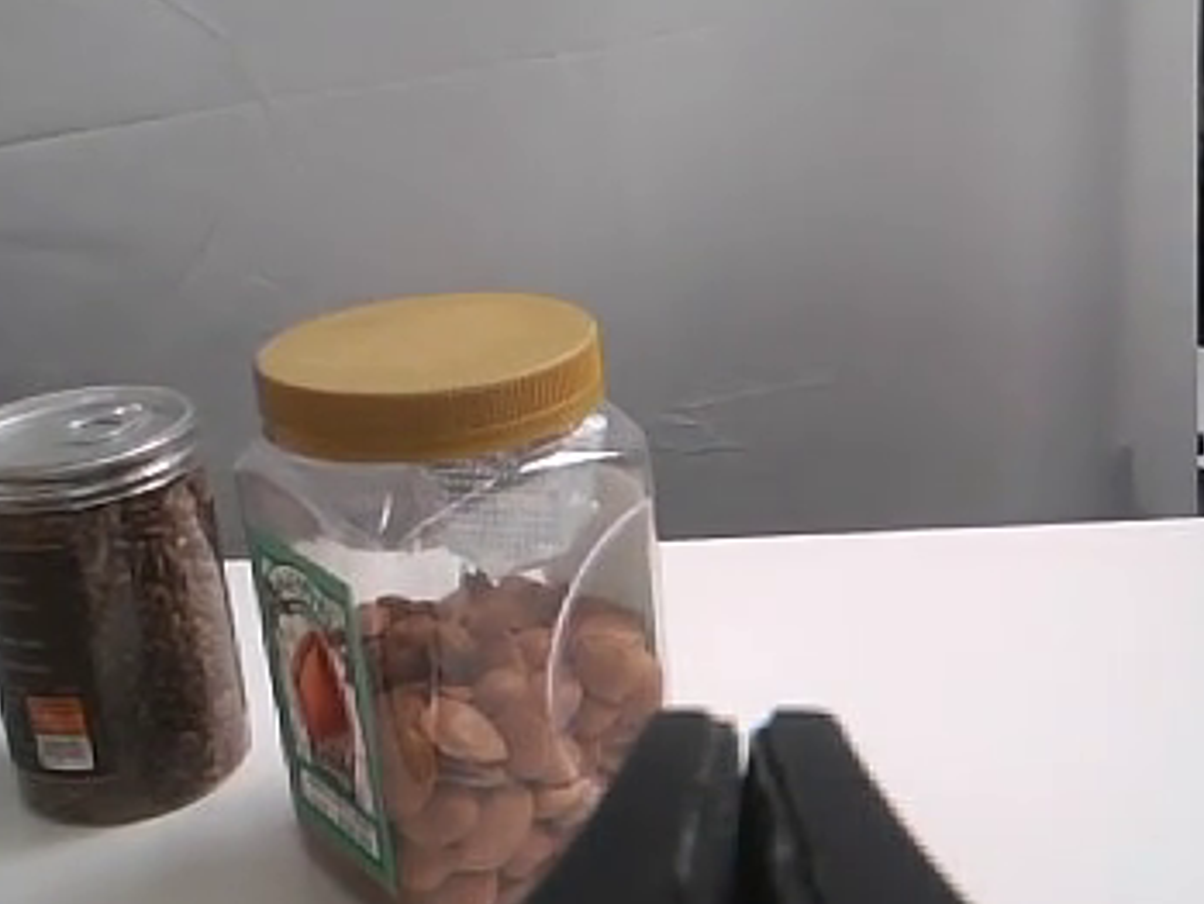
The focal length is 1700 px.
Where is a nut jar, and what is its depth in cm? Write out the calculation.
Pixel: (450, 481)
Endpoints: (268, 647), (653, 583)
Size in the image = sqrt((653 - 268)^2 + (647 - 583)^2) = 390 px
Real size: about 11.1 cm
Depth = focal length * real size / size in the image = 1700 * 11.1 / 390 = 48.4 cm
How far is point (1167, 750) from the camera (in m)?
0.549
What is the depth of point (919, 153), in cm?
90.9
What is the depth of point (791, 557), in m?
0.705
